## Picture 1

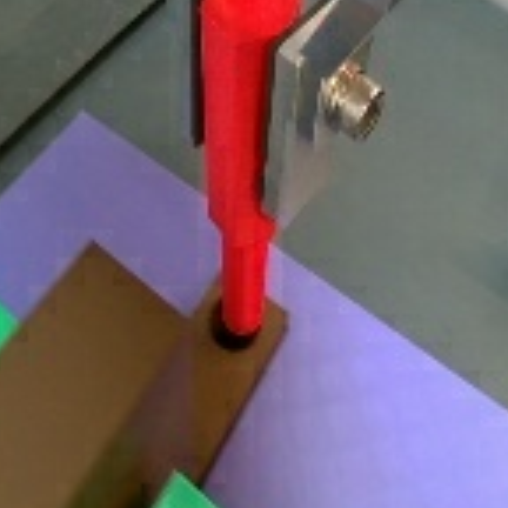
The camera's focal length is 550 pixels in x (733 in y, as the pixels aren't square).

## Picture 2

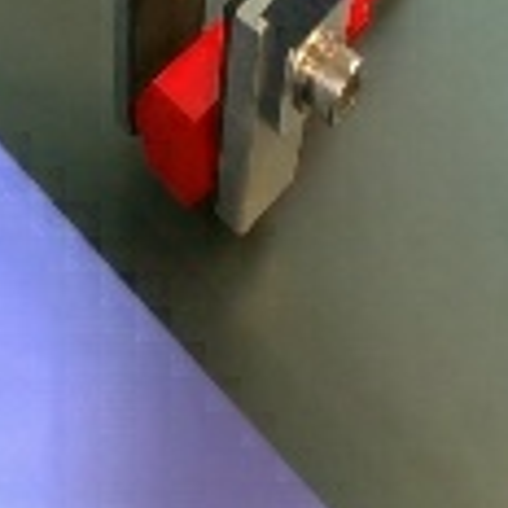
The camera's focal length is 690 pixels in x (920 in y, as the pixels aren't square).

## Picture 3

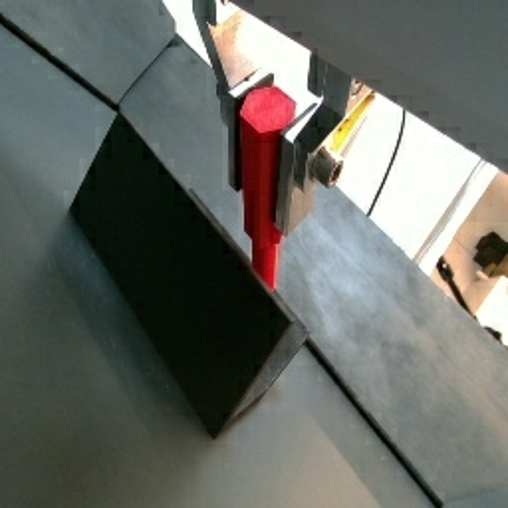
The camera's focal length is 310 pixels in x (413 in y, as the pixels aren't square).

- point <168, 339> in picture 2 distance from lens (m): 0.08
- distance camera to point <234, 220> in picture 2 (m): 0.15
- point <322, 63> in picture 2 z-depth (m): 0.12
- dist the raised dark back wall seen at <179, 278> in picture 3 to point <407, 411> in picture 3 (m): 0.29
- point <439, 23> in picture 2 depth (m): 0.19
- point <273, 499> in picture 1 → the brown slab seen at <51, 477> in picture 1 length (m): 0.10
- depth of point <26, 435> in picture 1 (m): 0.11
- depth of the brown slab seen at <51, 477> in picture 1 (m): 0.10
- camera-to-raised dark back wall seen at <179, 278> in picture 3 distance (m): 0.14
